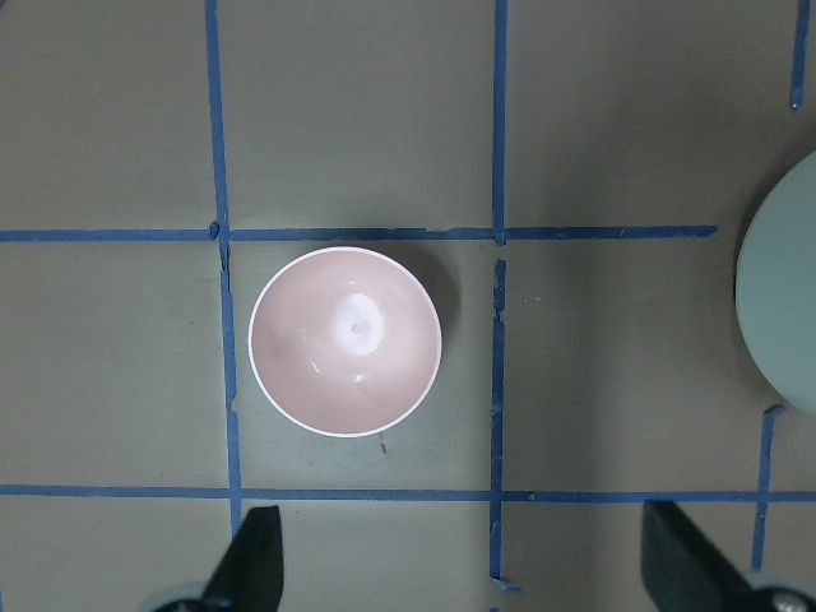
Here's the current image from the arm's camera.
Should the hand be moved left or right to match up with the round pale mint-green pot seen at (788, 300)?
Right
depth of the round pale mint-green pot seen at (788, 300)
Report lengths in cm.
43.9 cm
